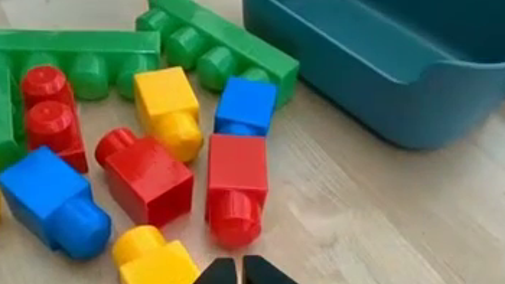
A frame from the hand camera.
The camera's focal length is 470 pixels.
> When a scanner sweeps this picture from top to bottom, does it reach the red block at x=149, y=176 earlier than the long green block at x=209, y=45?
no
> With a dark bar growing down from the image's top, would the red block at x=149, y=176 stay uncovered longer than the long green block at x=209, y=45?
yes
